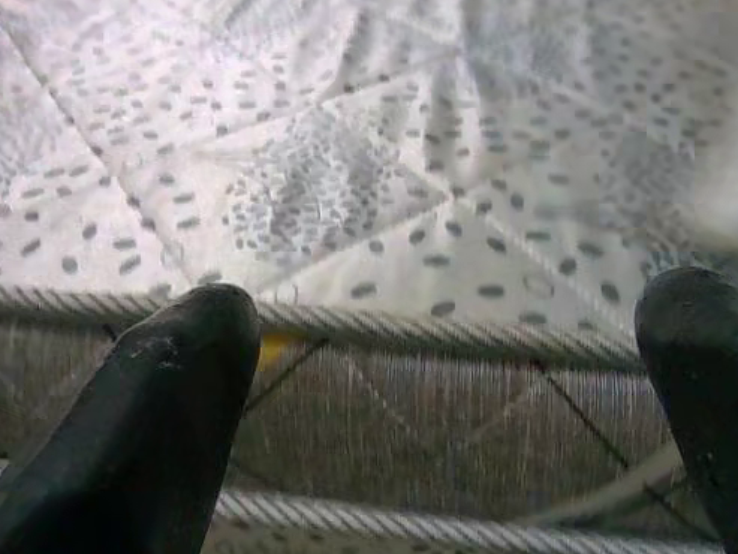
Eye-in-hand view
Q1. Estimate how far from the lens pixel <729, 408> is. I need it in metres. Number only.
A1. 0.069

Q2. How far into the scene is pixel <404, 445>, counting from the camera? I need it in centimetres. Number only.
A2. 18.9

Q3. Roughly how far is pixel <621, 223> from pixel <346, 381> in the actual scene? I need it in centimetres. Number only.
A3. 11.2

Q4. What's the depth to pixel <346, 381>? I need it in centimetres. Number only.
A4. 18.7

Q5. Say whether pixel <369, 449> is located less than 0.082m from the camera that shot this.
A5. no

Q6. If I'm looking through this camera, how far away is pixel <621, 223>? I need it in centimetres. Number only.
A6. 21.1

